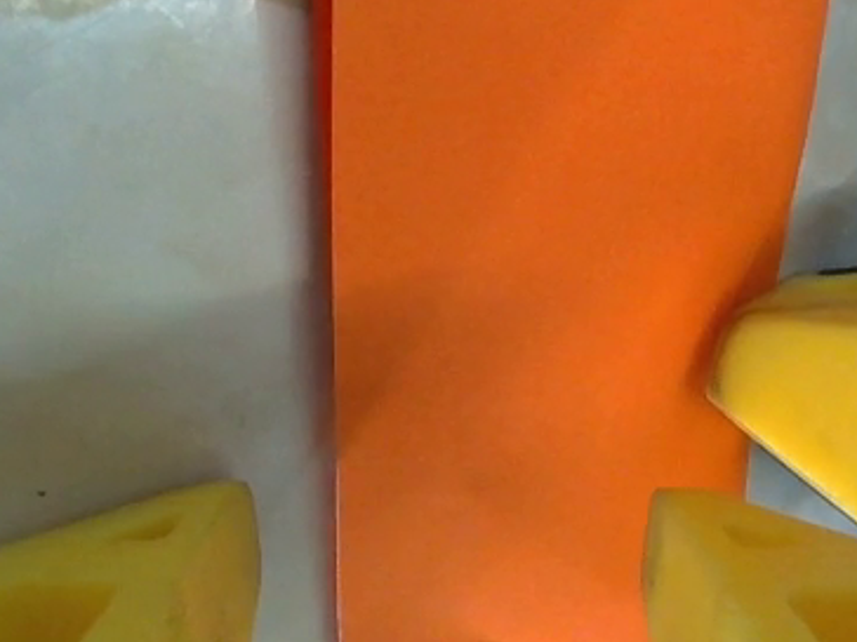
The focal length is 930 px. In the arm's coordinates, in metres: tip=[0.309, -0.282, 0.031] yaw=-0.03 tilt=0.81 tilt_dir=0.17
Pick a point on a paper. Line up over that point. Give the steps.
Paper: at (575, 45)
Going straight down, the gripper lands at: (358, 471)
Gap right in the image: about 0.032 m
Gap up in the image: about 0.045 m
Image right, in the arm's axes = (cos(yaw), sin(yaw)) = (cos(-0.03), sin(-0.03)) = (1.000, -0.030)
Image up, in the arm's axes = (-sin(yaw), cos(yaw)) = (0.030, 1.000)
Move = gap right * image right + gap up * image up = 0.032 * (1.000, -0.030) + 0.045 * (0.030, 1.000) = (0.033, 0.044) m
New position = tip + move = (0.309, -0.282) + (0.033, 0.044) = (0.342, -0.238) m
Distance to move = sqrt(0.033^2 + 0.044^2) = 0.055 m
Lined up before moving (within 0.02 m)? 0.055 >= 0.02, so no
